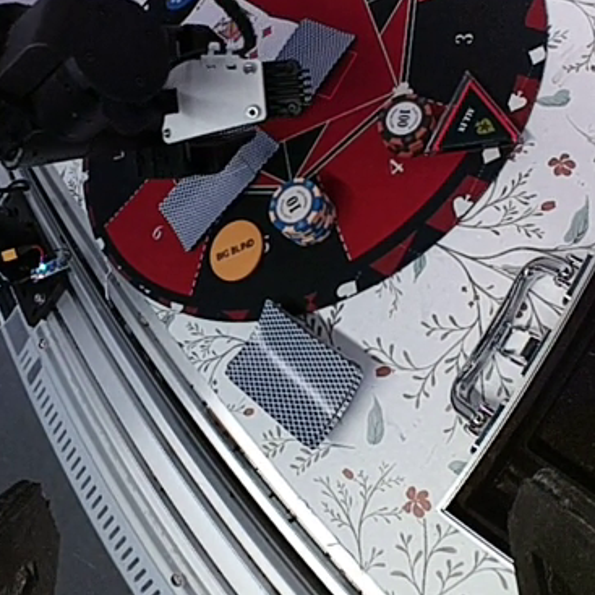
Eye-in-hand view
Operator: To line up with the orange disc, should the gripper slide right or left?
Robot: left
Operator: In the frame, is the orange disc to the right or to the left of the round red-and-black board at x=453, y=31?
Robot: left
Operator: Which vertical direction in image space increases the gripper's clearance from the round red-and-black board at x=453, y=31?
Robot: down
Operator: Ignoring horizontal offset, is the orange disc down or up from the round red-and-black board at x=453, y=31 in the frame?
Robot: down
